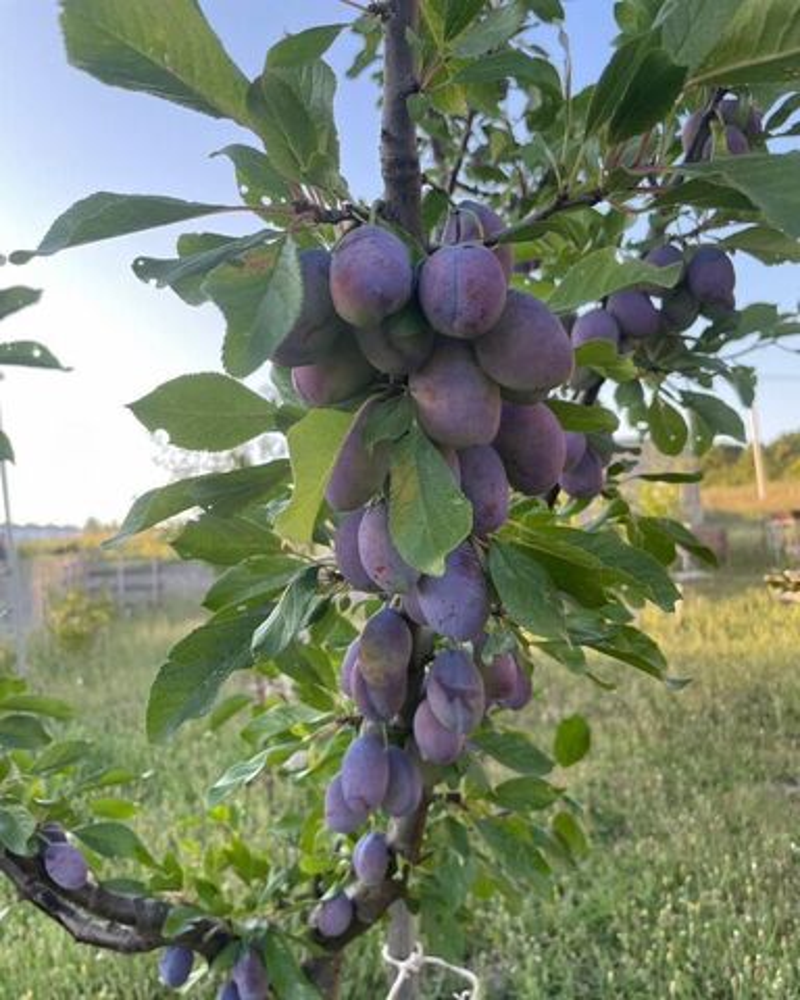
Along its longest axis, the small green leaf located at <113, 219> measures 9.2 centimeters.
In this image, the depth of the small green leaf located at <113, 219> is roughly 59.1 centimeters.
The camera is separated from the cluster of dark purple fruit located at <728, 128> by 89.9 centimeters.
